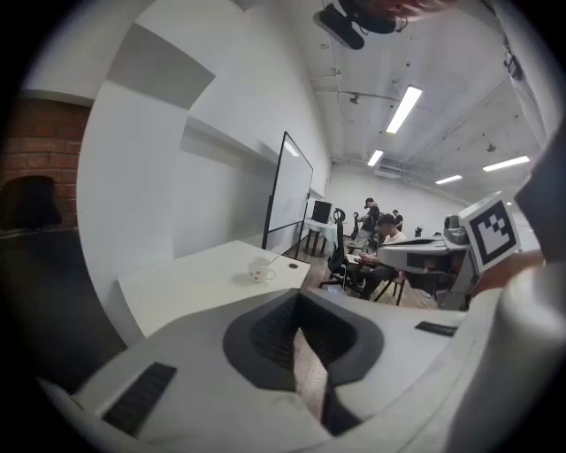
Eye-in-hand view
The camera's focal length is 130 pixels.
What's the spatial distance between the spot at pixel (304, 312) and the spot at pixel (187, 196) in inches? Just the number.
37.2
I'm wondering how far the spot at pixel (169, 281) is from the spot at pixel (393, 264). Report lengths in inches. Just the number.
28.7
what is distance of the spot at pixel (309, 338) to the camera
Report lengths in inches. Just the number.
3.3
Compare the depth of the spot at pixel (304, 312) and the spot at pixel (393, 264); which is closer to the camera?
spot at pixel (304, 312)
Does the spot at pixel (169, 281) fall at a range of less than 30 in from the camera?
Yes.
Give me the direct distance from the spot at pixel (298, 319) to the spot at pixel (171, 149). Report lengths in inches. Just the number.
29.6
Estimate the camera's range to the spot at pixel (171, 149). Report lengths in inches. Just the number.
17.3
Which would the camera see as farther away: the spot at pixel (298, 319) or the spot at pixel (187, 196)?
spot at pixel (187, 196)
